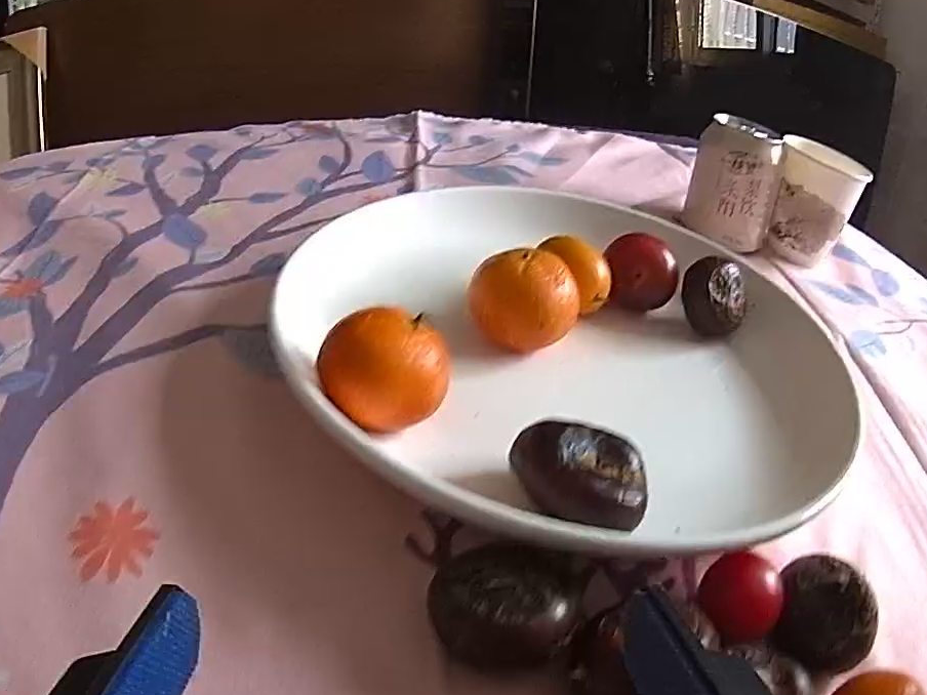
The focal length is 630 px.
the wrinkled dark purple fruit @ (499, 605) grasp width: 4.0 cm
farther of the wrinkled dark purple fruit @ (499, 605) and the white plate @ (744, 428): The white plate
